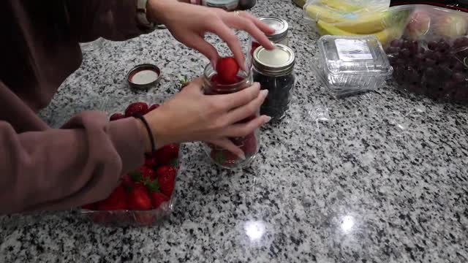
- the jar with blueberry at column 275, row 78 camera depth: 26.5 inches
- the surface at column 2, row 4 or the surface at column 377, row 107 nearer camera: the surface at column 2, row 4
- camera range to the surface at column 78, row 91: 32.2 inches
- measured depth of the mason jar with strawberries at column 227, row 86: 22.6 inches
- depth to the plastic clamshell container at column 129, row 214: 23.0 inches
- range to the surface at column 427, row 8: 33.7 inches
- direct distance the plastic clamshell container at column 129, row 214–the mason jar with strawberries at column 227, row 86: 9.5 inches
